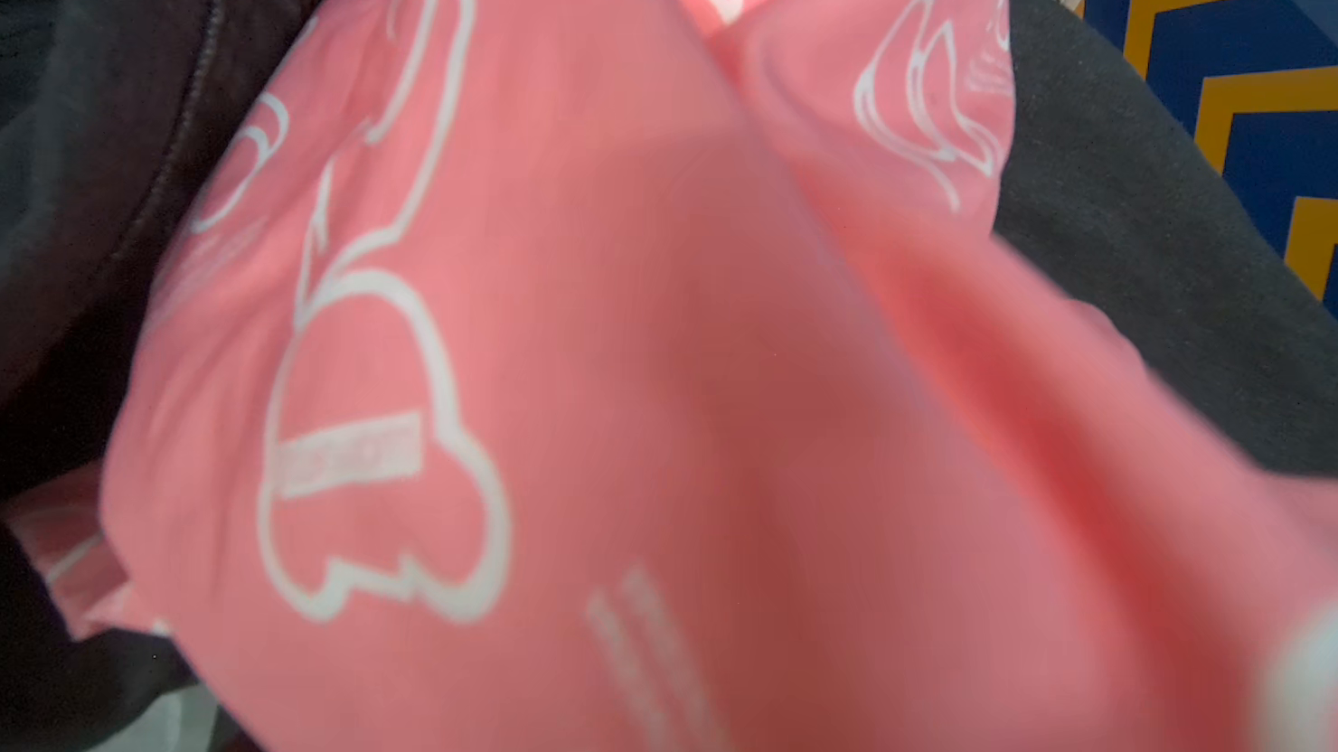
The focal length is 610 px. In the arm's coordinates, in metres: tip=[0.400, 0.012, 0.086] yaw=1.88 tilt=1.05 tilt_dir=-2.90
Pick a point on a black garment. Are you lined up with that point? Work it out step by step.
Black garment: pixel (1119, 211)
Where the gripper would land, going straight down: (679, 670)
Gap right in the picture ≈ 0.141 m
Gap up in the picture ≈ 0.123 m
Picture right, in the arm's axes = (cos(yaw), sin(yaw)) = (cos(1.88), sin(1.88)) = (-0.304, 0.953)
Picture up, in the arm's axes = (-sin(yaw), cos(yaw)) = (-0.953, -0.304)
Move = gap right × picture right + gap up × picture up = 0.141 × (-0.304, 0.953) + 0.123 × (-0.953, -0.304) = (-0.160, 0.097) m
Target = tip + move = (0.400, 0.012) + (-0.160, 0.097) = (0.240, 0.109) m
Distance to move = √((-0.160)² + 0.097²) = 0.187 m
Lined up (within 0.02 m)? 0.187 ≥ 0.02, so no
